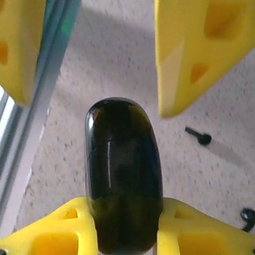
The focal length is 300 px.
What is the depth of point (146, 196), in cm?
7.7
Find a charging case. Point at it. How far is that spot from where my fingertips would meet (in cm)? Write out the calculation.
Where the fingertips would meet: pixel (127, 217), depth ≈ 9.3 cm
Charging case: pixel (123, 176), depth ≈ 7.7 cm
Forward = object depth - fingertip depth = 7.7 - 9.3 = -1.6 cm
Right of the fingertips ≈ -0.1 cm
Down from the fingertips ≈ -1.6 cm
Straight-line distance = sqrt(forward^2 + right^2 + down^2) = sqrt((-1.6)^2 + (-0.1)^2 + (-1.6)^2) = 2.3 cm
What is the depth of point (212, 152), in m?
0.343
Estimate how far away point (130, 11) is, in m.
0.441
